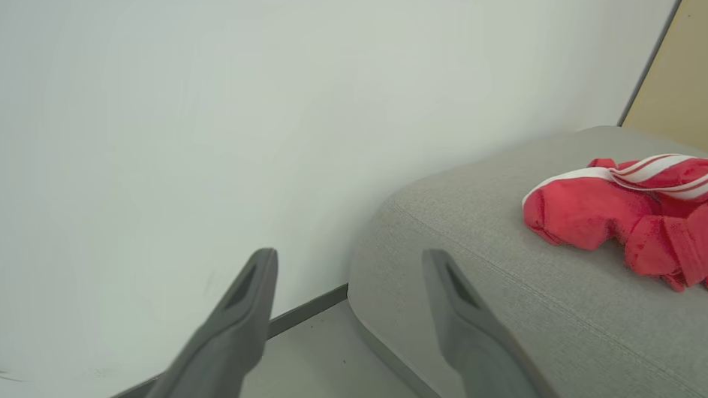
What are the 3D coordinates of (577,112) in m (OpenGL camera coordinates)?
(0.707, 0.274, -1.153)

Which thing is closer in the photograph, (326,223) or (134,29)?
(134,29)

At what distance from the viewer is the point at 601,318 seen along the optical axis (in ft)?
1.144

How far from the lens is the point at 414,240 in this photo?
48.0 centimetres

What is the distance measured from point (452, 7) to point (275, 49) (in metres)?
0.308

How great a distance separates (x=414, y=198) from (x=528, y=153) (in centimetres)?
29.4

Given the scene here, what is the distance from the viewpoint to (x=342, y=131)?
1.777 ft

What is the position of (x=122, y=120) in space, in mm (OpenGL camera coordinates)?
(-218, 74, -348)

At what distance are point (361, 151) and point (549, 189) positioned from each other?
10.97 inches

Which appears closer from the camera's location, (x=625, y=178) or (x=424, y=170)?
(x=625, y=178)

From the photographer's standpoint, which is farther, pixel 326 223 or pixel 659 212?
pixel 326 223

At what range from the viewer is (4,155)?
30.1 cm

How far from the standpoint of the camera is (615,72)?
1.213 metres

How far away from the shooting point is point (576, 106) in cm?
111.7

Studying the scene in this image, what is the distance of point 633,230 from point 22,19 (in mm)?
569

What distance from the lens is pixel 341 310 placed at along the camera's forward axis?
0.744m

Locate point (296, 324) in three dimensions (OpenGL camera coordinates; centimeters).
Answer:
(-10.7, -23.9, -70.0)

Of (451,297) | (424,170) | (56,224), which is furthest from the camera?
(424,170)

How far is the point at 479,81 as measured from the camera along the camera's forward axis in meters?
0.707

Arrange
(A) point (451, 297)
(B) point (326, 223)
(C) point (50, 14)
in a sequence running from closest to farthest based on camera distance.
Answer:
(A) point (451, 297) < (C) point (50, 14) < (B) point (326, 223)

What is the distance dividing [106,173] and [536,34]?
0.803 metres

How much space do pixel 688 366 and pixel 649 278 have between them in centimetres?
9.4

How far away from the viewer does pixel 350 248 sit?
703 millimetres
